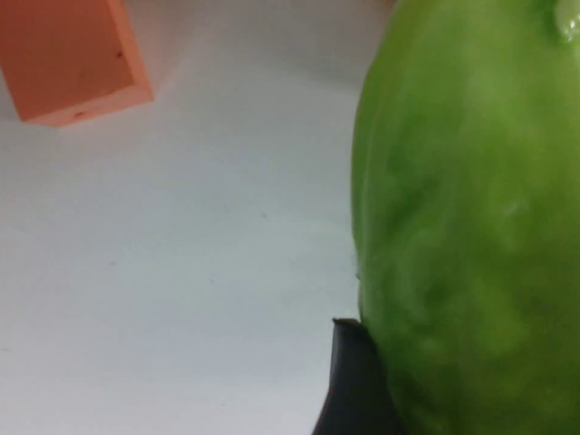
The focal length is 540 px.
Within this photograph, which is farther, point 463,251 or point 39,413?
point 39,413

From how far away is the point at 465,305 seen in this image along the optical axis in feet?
0.27

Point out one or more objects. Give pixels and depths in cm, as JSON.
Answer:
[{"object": "bright green pod", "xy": [490, 212], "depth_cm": 7.9}]

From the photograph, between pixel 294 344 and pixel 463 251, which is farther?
pixel 294 344

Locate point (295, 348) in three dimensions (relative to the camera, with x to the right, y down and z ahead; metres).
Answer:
(0.002, 0.051, 0.213)

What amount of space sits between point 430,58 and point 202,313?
148 millimetres

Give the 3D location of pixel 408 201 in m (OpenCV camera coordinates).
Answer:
(0.019, -0.003, 0.086)

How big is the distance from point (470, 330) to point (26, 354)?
0.17 metres

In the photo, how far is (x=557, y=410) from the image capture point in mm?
83

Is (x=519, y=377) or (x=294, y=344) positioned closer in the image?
(x=519, y=377)

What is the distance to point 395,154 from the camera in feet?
0.28

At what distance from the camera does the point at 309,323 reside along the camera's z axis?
0.697 ft

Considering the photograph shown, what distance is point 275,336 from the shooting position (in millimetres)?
211

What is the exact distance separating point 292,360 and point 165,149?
3.72 inches

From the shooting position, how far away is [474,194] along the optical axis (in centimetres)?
7.9

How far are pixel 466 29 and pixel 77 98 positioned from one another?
0.11 metres

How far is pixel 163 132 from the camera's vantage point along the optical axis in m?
0.20

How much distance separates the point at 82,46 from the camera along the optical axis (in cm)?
15.1
